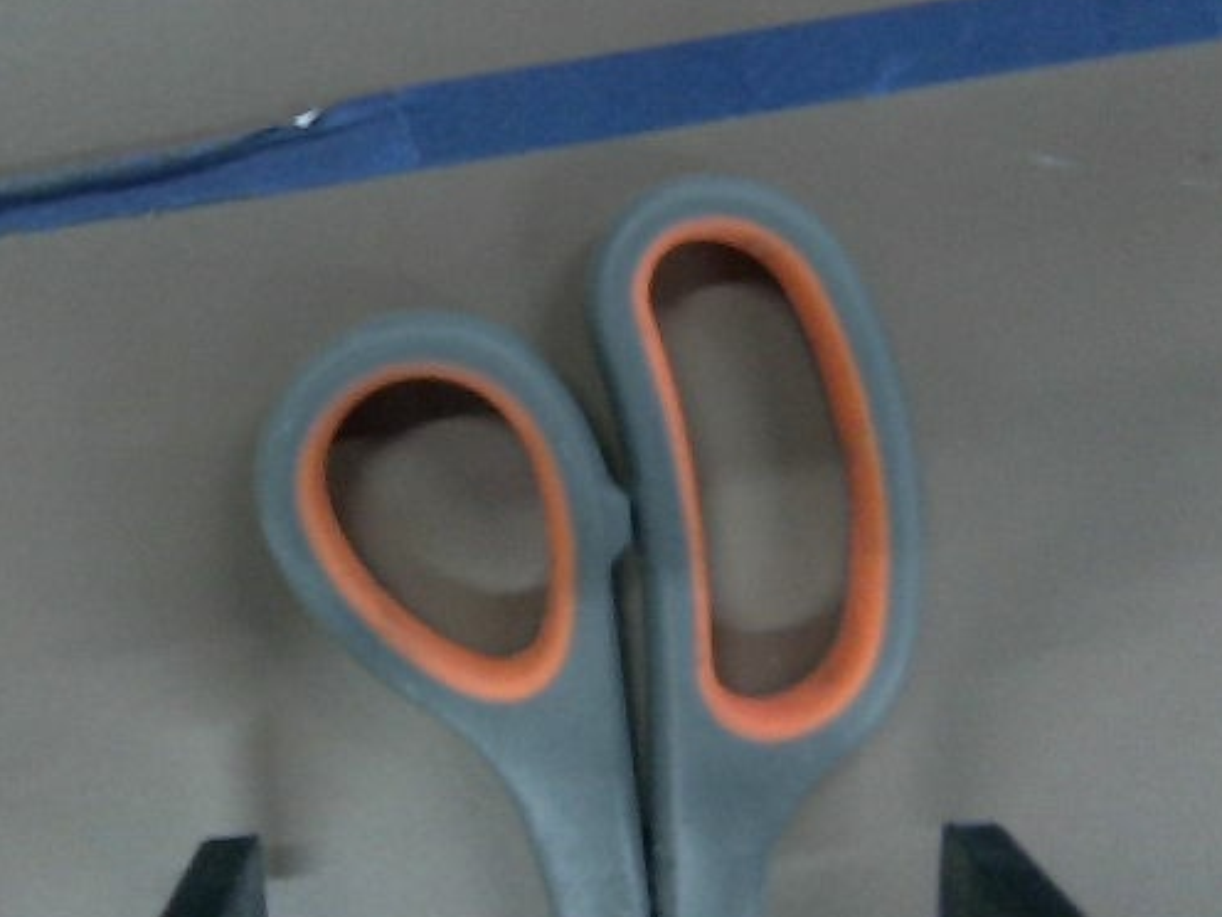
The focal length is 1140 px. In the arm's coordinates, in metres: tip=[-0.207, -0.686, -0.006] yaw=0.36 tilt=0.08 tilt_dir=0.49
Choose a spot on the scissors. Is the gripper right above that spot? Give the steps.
Scissors: pixel (656, 871)
Where the gripper would land: (595, 857)
Gap right in the picture ≈ 0.006 m
Gap up in the picture ≈ 0.004 m
Picture right, in the arm's axes = (cos(yaw), sin(yaw)) = (cos(0.36), sin(0.36)) = (0.936, 0.352)
Picture up, in the arm's axes = (-sin(yaw), cos(yaw)) = (-0.352, 0.936)
Move = gap right · picture right + gap up · picture up = 0.006 · (0.936, 0.352) + 0.004 · (-0.352, 0.936) = (0.004, 0.006) m
Target = tip + move = (-0.207, -0.686) + (0.004, 0.006) = (-0.203, -0.680) m
Length of the move = √(0.004² + 0.006²) = 0.007 m
Lined up (within 0.02 m)? 0.007 < 0.02, so yes
